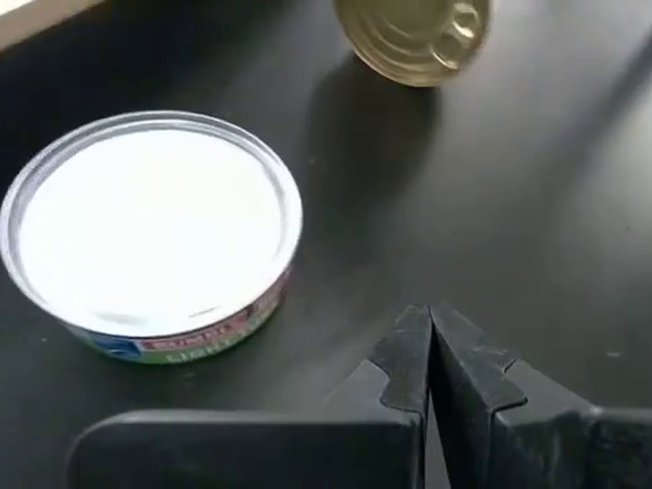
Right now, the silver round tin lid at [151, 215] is 9.2 cm from the gripper tips.
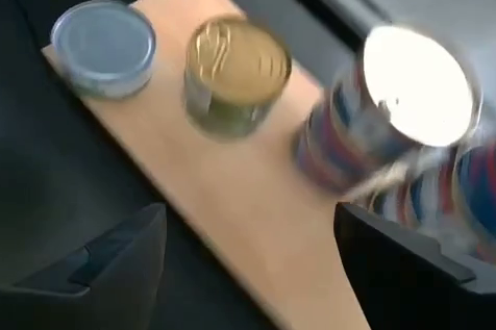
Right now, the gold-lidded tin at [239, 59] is 18.6 cm from the gripper tips.
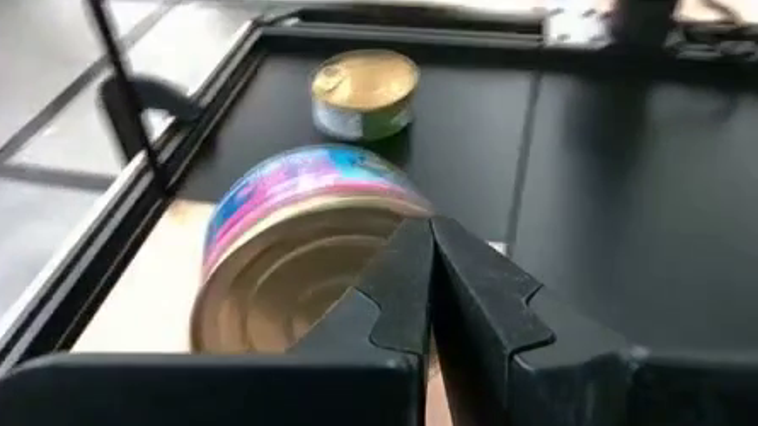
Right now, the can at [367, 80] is 34.9 cm from the gripper tips.
